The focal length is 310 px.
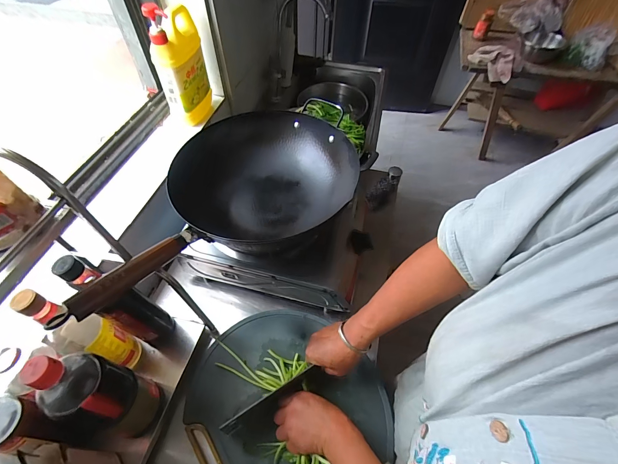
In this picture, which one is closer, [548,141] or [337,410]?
[337,410]

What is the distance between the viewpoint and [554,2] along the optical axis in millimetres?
1814

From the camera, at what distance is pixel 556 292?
21.4cm

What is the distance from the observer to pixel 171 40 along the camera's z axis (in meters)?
0.637

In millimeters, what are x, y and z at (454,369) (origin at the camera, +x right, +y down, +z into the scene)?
(126, 120, 274)

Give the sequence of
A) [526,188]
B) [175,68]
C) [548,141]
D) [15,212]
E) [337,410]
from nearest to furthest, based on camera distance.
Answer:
[526,188] → [15,212] → [337,410] → [175,68] → [548,141]

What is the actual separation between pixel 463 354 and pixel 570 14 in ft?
7.745

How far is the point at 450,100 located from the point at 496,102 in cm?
57.8

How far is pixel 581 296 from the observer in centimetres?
19.8

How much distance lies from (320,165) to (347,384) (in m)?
0.431

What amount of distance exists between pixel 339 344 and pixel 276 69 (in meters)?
0.971

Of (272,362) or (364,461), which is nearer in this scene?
(364,461)

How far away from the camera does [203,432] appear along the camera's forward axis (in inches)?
20.17

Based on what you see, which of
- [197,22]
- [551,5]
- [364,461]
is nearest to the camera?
[364,461]

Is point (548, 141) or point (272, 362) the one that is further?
point (548, 141)

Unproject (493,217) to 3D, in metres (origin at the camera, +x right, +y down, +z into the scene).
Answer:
(0.176, -0.013, 0.306)

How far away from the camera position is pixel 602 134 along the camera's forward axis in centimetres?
24.5

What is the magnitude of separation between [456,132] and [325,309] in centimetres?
224.0

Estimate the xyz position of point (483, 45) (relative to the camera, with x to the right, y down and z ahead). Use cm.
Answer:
(101.0, -108.6, 187.1)

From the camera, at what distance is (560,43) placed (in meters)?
1.749

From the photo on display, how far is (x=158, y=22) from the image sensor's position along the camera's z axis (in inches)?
23.91

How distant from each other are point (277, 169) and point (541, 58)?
183.2cm

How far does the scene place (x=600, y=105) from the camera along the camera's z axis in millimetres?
1836
